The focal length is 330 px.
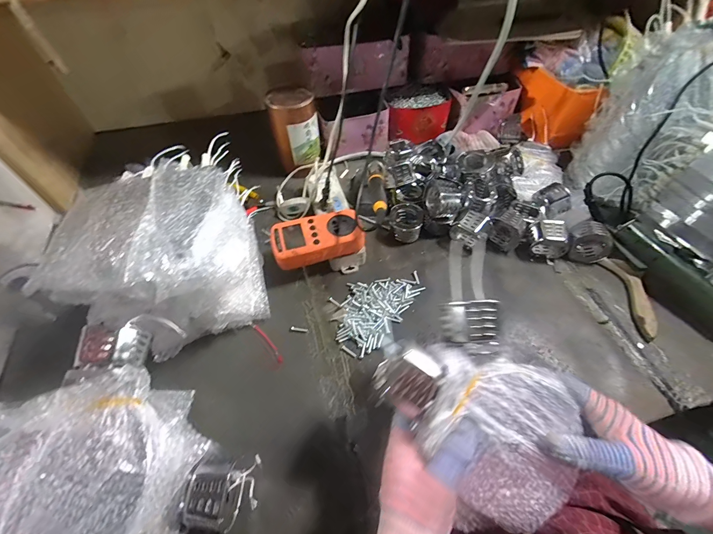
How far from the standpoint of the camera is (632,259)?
19.07 inches

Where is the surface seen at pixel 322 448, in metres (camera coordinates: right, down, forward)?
(-0.039, 0.206, 0.370)

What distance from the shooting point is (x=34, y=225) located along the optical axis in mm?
520

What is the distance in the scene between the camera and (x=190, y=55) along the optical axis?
0.662 metres

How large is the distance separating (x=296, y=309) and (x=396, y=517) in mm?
286

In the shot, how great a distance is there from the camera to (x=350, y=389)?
0.400 m

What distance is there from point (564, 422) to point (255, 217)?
1.669ft

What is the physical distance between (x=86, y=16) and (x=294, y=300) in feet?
2.077

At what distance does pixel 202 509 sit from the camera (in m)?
0.281

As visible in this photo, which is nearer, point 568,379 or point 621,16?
point 568,379

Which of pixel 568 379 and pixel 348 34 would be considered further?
pixel 348 34

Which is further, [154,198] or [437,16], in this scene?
[437,16]

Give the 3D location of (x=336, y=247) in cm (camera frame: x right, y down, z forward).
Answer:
(-2.7, -2.7, 45.4)

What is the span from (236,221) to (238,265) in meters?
0.072

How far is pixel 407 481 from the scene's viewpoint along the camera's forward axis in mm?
246

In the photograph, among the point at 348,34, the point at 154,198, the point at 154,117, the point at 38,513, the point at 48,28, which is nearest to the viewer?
the point at 38,513

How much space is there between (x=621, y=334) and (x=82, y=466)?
0.609 m

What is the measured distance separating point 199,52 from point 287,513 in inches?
31.51

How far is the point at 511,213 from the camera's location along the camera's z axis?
1.701 feet

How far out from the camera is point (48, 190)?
545mm

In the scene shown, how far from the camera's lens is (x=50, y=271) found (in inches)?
11.34

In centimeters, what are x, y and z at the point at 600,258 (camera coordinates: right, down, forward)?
(37.8, -1.3, 50.6)

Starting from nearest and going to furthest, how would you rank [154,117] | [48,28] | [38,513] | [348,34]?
[38,513]
[348,34]
[48,28]
[154,117]
